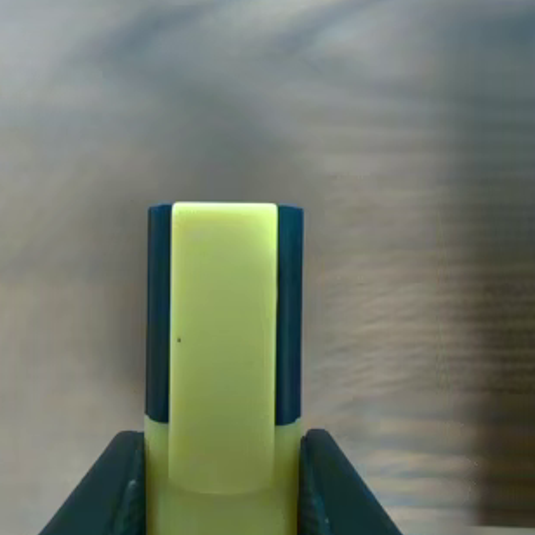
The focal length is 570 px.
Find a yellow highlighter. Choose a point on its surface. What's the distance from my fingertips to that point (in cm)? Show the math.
Where the fingertips would meet: pixel (212, 463), depth ≈ 9.5 cm
Yellow highlighter: pixel (223, 429), depth ≈ 8.2 cm
Forward = object depth - fingertip depth = 8.2 - 9.5 = -1.3 cm
Right of the fingertips ≈ 0.2 cm
Down from the fingertips ≈ -1.0 cm
Straight-line distance = √(forward² + right² + down²) = √((-1.3)² + 0.2² + (-1.0)²) = 1.7 cm
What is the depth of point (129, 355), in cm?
23.1
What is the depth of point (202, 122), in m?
0.26
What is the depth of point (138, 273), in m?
0.24
